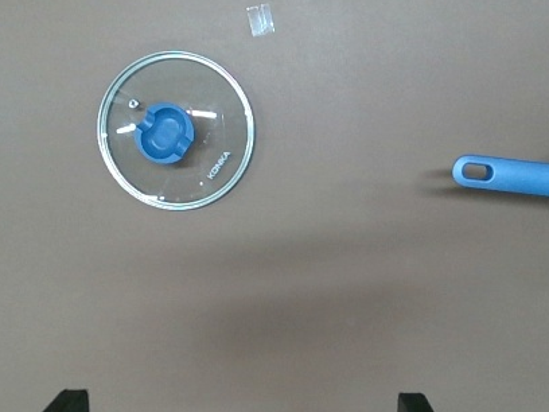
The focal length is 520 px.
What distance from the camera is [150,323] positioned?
0.608m

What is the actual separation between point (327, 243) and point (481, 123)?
210 mm

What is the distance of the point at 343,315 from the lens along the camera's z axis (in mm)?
597

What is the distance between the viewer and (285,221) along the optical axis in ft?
1.911

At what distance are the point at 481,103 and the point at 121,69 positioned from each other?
38.7cm

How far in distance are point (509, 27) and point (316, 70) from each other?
8.08 inches

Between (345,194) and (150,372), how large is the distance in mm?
311

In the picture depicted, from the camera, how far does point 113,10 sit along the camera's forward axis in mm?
553

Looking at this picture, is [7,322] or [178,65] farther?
[7,322]

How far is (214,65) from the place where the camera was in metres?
0.557

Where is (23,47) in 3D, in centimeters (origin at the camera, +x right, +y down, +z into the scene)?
(-27.2, -17.1, 56.4)

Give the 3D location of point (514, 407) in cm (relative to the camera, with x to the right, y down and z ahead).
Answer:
(28.1, 23.6, 60.5)

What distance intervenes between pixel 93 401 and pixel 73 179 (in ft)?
0.883

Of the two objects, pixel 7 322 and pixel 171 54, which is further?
pixel 7 322

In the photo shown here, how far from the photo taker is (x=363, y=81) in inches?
21.83

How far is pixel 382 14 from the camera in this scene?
0.542 m

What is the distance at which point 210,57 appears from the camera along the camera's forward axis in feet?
1.829

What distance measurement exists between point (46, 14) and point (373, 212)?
413 millimetres

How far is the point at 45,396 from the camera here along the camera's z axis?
629 mm

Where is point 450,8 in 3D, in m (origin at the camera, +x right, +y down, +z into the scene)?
(0.183, -0.205, 0.539)
